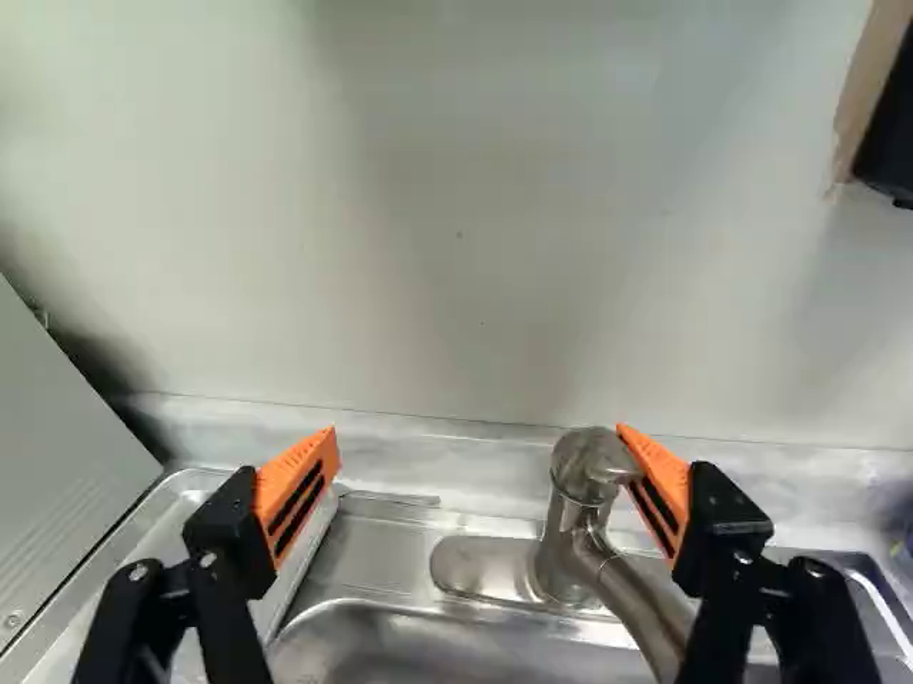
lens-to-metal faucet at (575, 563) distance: 237 millimetres
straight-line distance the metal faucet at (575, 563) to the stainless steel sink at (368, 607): 219 millimetres
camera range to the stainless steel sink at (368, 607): 329 millimetres
